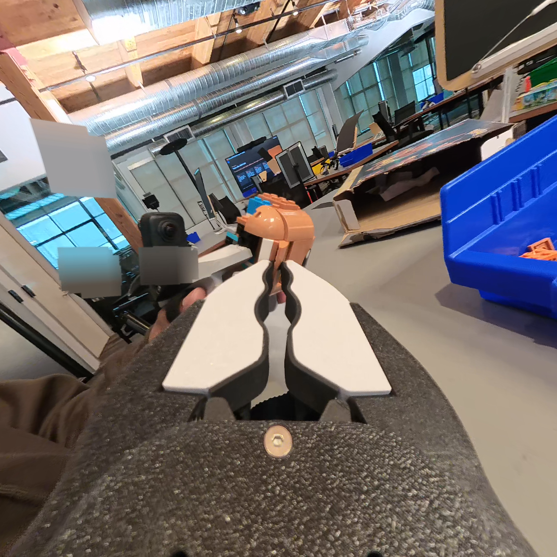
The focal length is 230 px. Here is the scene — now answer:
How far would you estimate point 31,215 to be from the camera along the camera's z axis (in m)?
4.241

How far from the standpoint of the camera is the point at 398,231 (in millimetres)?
380

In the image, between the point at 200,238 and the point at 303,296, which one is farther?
the point at 200,238

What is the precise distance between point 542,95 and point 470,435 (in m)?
1.820

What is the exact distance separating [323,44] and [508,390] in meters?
6.965

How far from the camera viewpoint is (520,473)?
0.109 metres

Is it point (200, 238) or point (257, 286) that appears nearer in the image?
point (257, 286)

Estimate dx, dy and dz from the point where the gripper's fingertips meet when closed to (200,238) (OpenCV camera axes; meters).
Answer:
(-0.895, -0.445, 2.532)

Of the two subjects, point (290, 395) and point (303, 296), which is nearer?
point (303, 296)

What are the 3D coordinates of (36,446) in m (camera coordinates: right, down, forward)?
(-0.232, 0.161, 0.224)

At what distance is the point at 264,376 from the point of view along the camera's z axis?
0.076m

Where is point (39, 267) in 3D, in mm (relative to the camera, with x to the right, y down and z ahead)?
(-3223, -143, 3153)

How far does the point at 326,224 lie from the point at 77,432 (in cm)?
57.6

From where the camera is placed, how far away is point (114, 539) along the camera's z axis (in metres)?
0.038

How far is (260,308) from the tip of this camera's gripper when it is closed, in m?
0.051

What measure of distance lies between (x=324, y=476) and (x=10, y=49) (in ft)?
12.292

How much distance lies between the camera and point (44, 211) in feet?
14.585

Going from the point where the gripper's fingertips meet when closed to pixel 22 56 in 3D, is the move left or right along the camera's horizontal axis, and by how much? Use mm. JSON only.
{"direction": "left", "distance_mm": 2359}

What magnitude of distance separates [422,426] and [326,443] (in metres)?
0.026

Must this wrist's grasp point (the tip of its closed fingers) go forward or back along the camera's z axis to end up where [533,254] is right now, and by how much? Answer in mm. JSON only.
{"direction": "forward", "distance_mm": 49}

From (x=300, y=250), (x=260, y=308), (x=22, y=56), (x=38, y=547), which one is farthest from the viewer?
(x=22, y=56)

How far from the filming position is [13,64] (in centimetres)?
205.7

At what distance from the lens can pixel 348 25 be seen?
16.020 ft

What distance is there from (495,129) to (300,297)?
0.427m

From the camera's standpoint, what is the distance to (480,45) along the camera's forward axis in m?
0.381

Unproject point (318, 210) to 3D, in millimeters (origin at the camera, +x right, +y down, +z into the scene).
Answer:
(134, -228, 782)

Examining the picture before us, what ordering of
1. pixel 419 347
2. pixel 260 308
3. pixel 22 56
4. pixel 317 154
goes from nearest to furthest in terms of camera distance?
pixel 260 308, pixel 419 347, pixel 22 56, pixel 317 154
